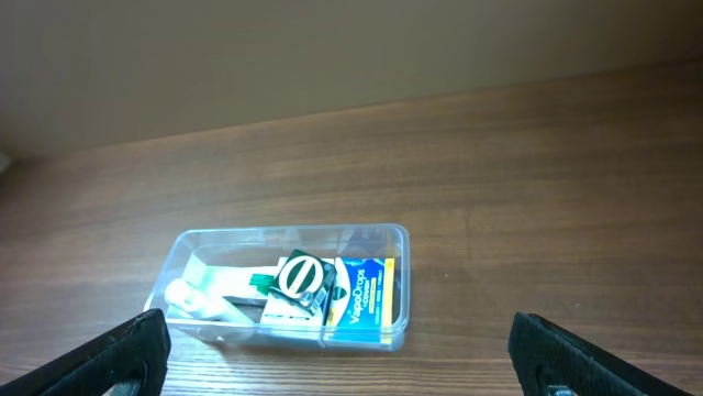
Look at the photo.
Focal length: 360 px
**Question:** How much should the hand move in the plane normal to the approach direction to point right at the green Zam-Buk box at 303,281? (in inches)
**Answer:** 2.2 left, then 8.0 down

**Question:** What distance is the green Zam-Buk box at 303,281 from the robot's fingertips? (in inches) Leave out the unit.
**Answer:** 13.8

